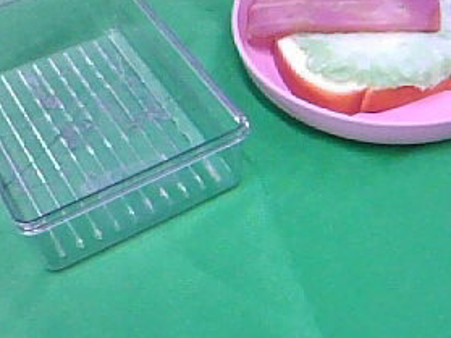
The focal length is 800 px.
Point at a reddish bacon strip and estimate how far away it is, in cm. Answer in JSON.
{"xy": [307, 7], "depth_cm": 52.7}
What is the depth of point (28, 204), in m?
0.46
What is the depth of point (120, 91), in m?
0.52
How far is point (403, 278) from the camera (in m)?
0.42
